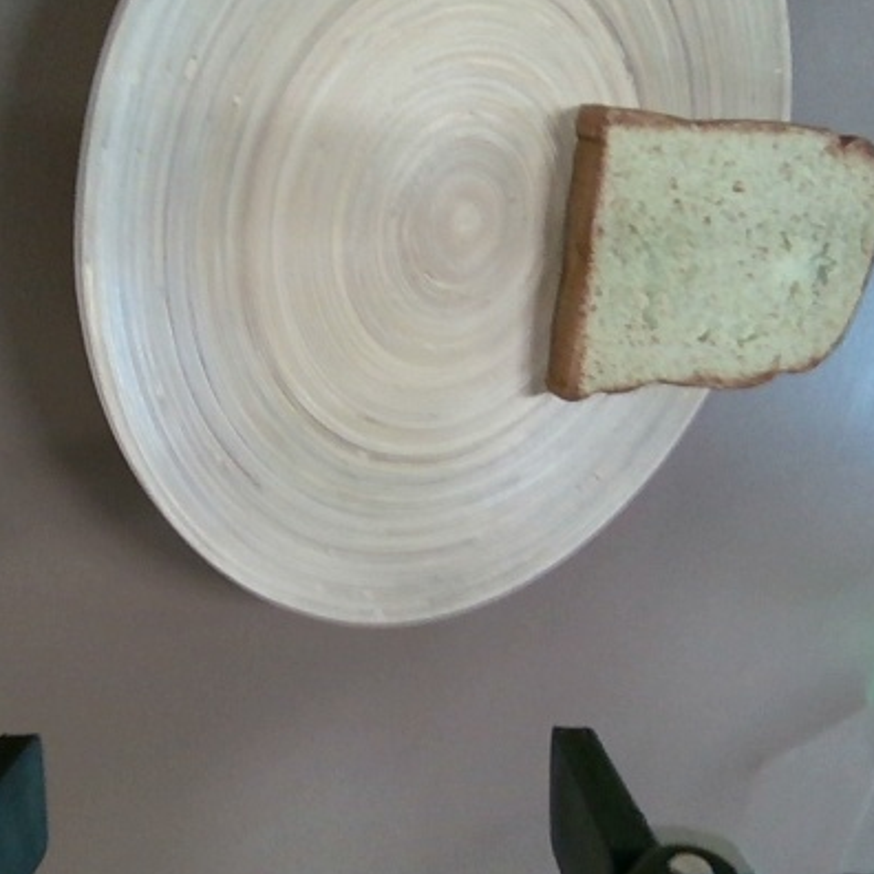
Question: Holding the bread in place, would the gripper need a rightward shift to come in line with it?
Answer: yes

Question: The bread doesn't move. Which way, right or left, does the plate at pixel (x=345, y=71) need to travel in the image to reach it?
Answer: right

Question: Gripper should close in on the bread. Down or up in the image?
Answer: up

